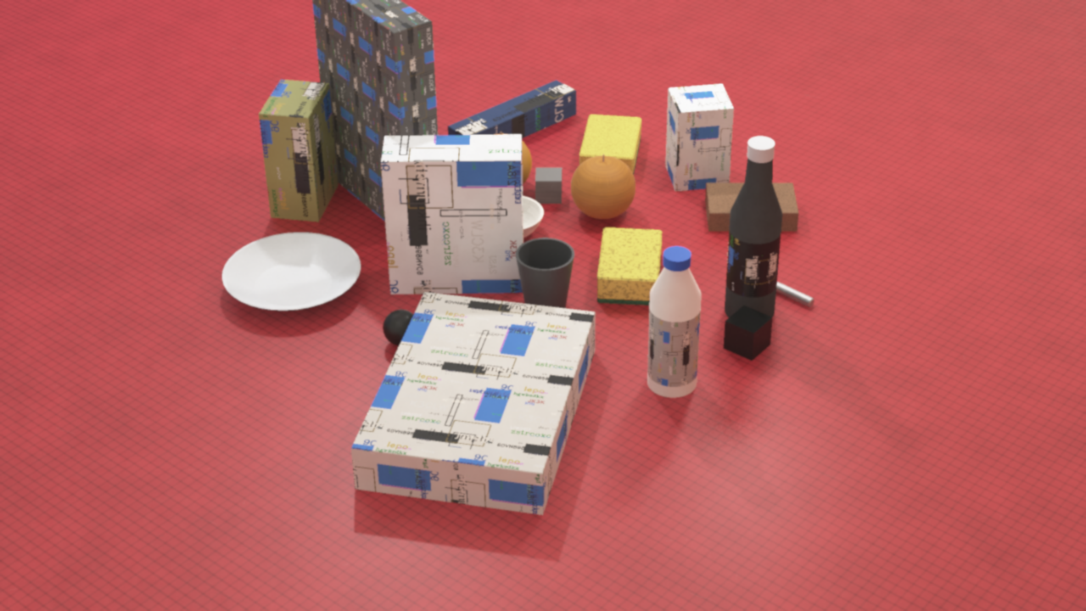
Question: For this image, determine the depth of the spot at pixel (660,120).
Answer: 249 centimetres.

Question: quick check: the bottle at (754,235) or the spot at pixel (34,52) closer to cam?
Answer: The bottle at (754,235).

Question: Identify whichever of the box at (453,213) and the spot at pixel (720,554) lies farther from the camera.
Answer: The box at (453,213).

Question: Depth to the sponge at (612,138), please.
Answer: 238 centimetres.

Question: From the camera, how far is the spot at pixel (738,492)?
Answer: 184 centimetres.

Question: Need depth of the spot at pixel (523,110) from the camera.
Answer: 243 centimetres.

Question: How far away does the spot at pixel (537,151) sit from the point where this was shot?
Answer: 242 centimetres.

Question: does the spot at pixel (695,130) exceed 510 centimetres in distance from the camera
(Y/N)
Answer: N.

